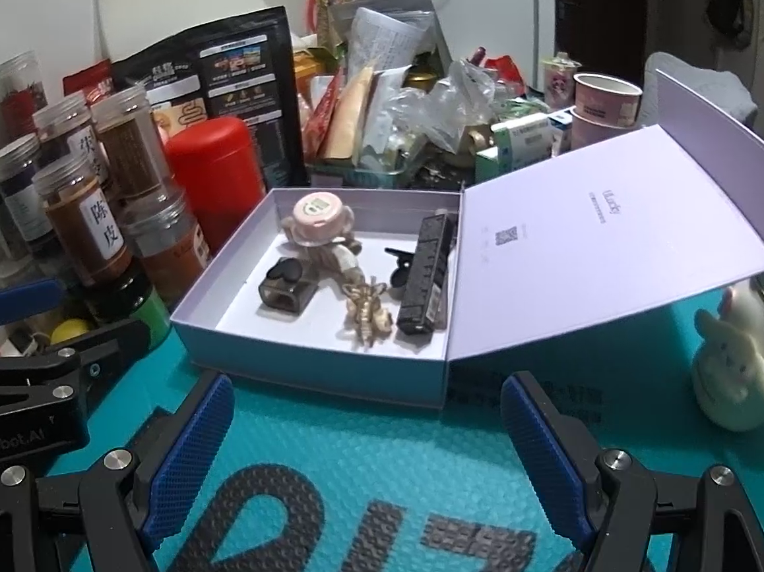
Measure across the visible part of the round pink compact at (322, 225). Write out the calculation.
Physical span ≈ 5.3 cm
Edges: (322, 192), (322, 244)
Span in the image = 244 - 192 = 52 px
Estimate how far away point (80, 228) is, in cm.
28.8
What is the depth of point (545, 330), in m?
0.220
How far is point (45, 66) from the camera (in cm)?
33.2
